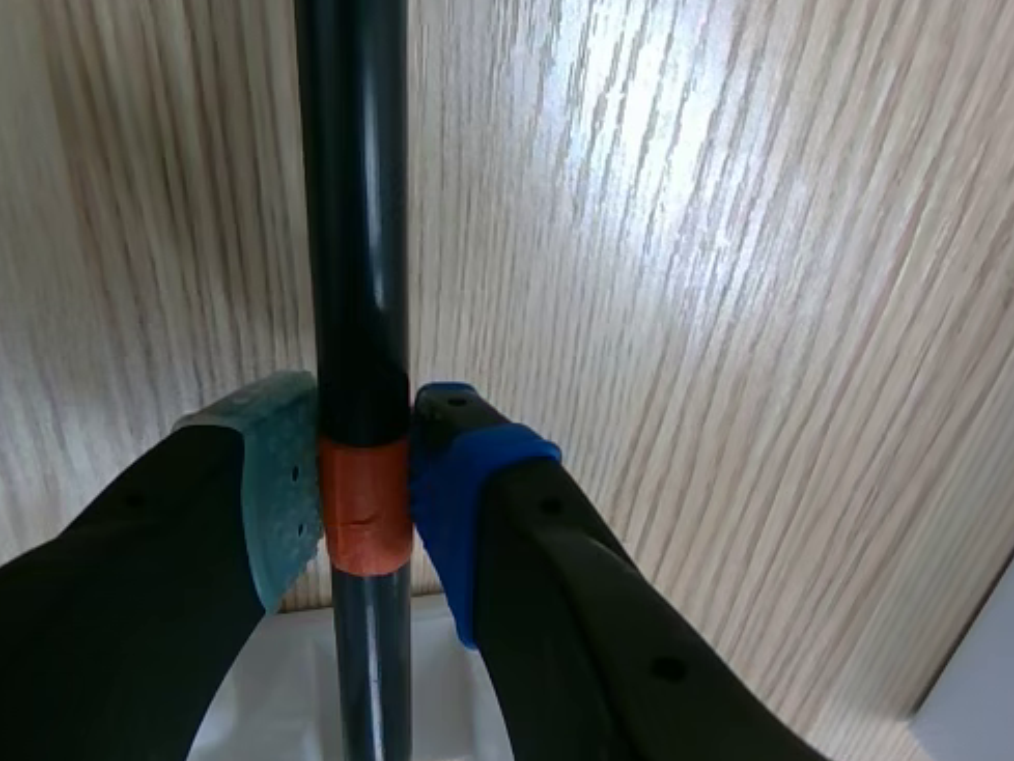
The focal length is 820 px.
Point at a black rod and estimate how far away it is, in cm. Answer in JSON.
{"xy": [347, 185], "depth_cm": 8.6}
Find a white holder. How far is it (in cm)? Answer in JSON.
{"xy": [276, 722], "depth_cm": 13.8}
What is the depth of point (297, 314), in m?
0.12
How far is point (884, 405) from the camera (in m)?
0.16
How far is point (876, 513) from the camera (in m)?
0.18
